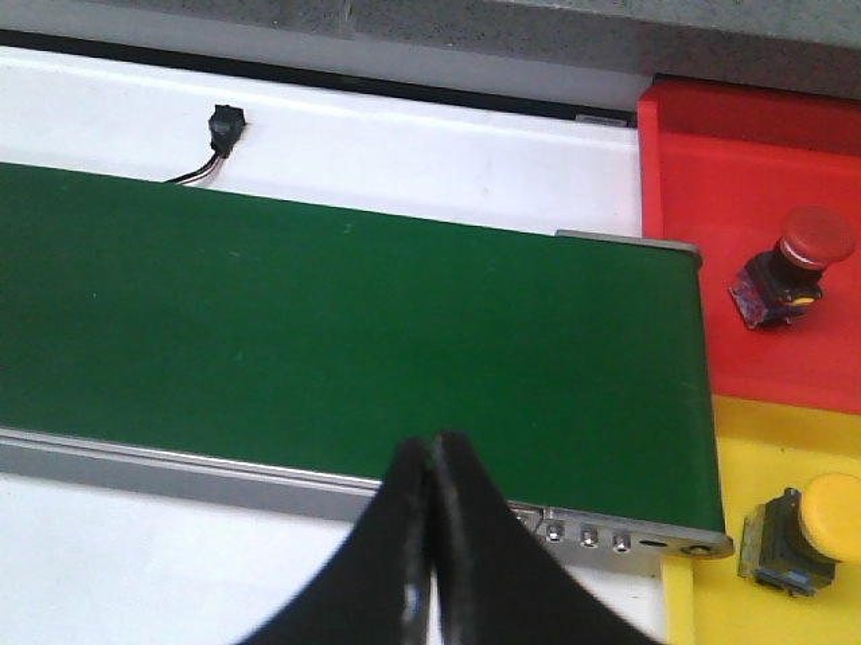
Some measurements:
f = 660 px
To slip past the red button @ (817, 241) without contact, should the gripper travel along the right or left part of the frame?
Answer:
left
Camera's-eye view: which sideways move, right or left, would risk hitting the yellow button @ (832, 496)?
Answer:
right
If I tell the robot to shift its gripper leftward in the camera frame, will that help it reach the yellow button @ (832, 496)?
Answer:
no
